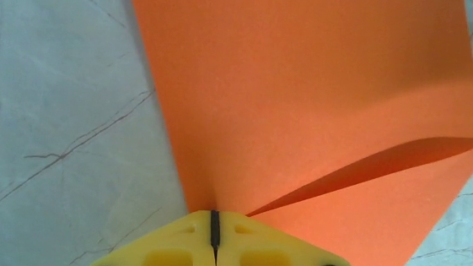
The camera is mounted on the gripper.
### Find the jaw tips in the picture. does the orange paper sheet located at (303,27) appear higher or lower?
Higher.

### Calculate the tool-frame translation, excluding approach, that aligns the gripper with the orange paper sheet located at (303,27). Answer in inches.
Right 0.9 inches, up 2.0 inches.

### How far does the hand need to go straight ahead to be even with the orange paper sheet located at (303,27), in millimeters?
21 millimeters.

